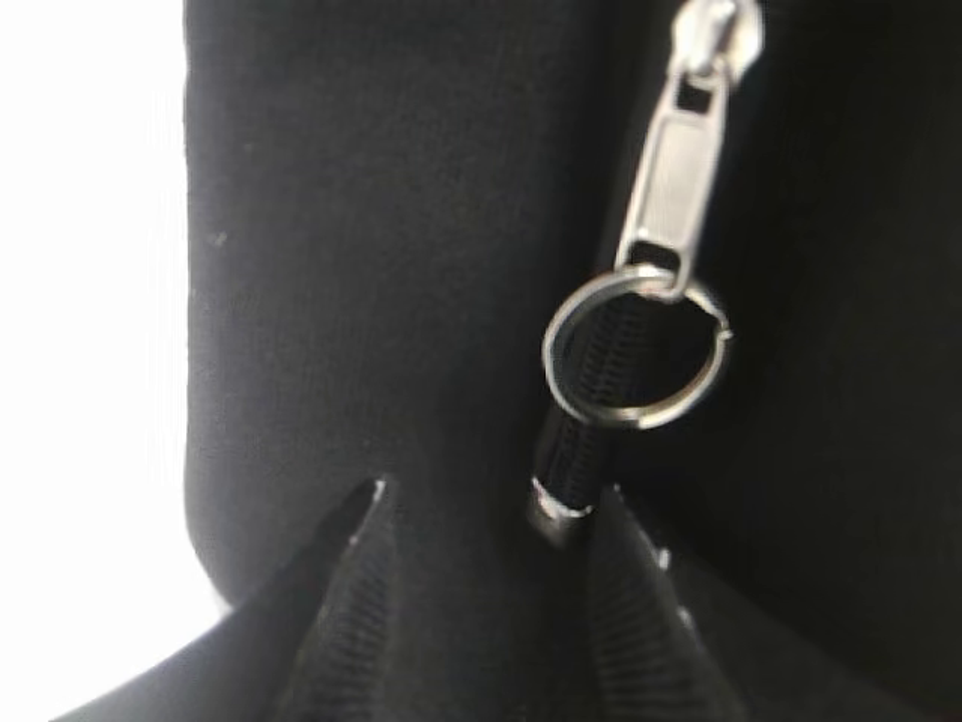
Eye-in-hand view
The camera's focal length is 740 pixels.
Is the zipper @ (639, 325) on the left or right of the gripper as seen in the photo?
Right, as far as I can tell.
